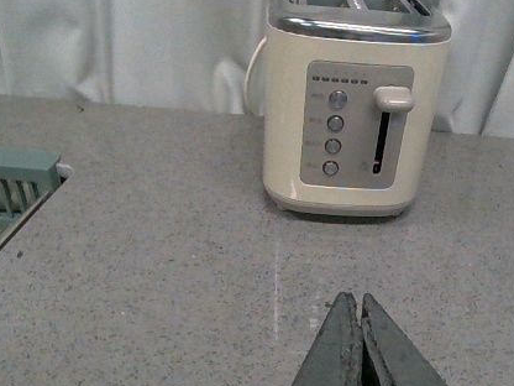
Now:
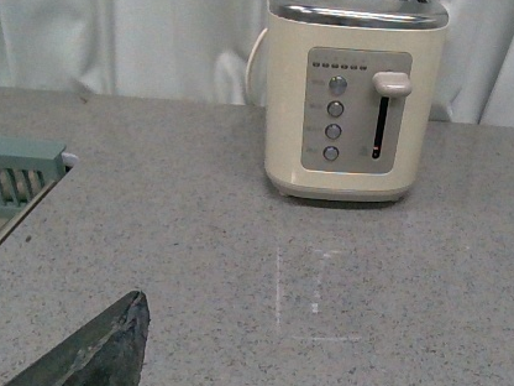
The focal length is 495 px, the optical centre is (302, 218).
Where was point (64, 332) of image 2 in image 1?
[54, 354]
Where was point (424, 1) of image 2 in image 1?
[426, 14]
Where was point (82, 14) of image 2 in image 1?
[79, 21]
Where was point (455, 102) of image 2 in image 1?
[456, 112]
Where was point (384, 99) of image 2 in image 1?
[385, 114]
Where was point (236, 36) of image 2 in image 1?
[235, 44]
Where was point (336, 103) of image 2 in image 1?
[336, 117]
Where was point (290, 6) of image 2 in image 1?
[290, 19]
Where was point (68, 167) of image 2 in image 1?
[63, 178]
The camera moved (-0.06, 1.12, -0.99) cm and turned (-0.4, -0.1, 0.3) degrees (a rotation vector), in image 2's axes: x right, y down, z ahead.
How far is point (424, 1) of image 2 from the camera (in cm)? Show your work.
Same point in image 1: (426, 14)
Lens distortion: small
Corrected for the turn = (426, 14) rotated by (0.4, 0.1, -0.3) degrees = (426, 9)
Shift in y = 9 - 1 = 8 px, too small to triangulate
Estimated depth ≈ 44.5 cm
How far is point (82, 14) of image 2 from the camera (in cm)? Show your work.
Same point in image 1: (79, 21)
Lens distortion: small
Corrected for the turn = (79, 21) rotated by (0.4, 0.1, -0.3) degrees = (78, 18)
Shift in x = 78 - 82 = -4 px, too small to triangulate
Estimated depth ≈ 65.7 cm
